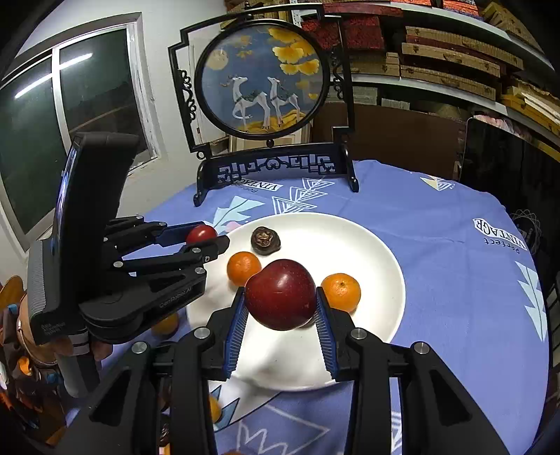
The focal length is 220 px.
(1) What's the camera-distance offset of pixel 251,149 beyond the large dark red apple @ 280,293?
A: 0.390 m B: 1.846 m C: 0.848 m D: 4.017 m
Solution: A
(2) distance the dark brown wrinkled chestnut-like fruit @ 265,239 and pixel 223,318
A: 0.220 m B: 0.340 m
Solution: A
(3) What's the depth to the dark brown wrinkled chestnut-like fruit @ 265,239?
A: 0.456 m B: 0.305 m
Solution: B
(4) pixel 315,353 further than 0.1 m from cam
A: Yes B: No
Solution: A
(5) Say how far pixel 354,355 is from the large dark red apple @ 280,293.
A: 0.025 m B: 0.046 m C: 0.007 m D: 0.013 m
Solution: B
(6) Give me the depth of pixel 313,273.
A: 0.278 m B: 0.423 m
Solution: A
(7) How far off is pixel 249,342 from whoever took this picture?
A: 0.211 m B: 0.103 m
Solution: A
